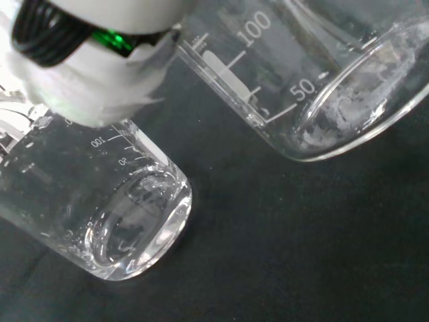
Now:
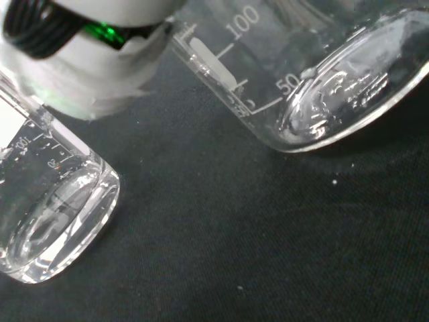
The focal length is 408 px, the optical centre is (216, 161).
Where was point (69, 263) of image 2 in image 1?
[148, 266]
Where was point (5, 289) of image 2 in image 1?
[81, 282]
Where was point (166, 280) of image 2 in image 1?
[260, 305]
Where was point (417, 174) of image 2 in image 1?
out of view
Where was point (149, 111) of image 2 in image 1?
[210, 110]
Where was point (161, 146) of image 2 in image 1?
[232, 155]
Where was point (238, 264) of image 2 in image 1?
[338, 304]
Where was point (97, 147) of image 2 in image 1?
[157, 141]
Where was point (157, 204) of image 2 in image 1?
[236, 221]
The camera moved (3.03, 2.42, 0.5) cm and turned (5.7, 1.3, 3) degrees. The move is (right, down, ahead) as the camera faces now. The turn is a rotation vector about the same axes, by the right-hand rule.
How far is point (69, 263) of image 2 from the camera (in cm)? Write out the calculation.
Same point in image 1: (148, 266)
Lens distortion: small
With the camera's turn undone = (148, 266) rotated by (-5.7, -1.3, -3) degrees = (143, 315)
Shift in x = 143 − 69 = 74 px
Pixels from centre = 143 − 216 = -73 px
Depth = (focal length × move right − pixels from centre × move ahead) ÷ shift = (408 × 3.03 − (-73) × 0.5) ÷ 74 = (1236.24 − (-36.5)) ÷ 74 = 1272.74 ÷ 74 = 17.2 cm
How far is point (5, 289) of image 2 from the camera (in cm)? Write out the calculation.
Same point in image 1: (81, 282)
Lens distortion: small
With the camera's turn undone = (81, 282) rotated by (-5.7, -1.3, -3) degrees = (73, 336)
Shift in x = 73 − 5 = 68 px
Pixels from centre = 73 − 216 = -143 px
Depth = (focal length × move right − pixels from centre × move ahead) ÷ shift = (408 × 3.03 − (-143) × 0.5) ÷ 68 = (1236.24 − (-71.5)) ÷ 68 = 1307.74 ÷ 68 = 19.2 cm
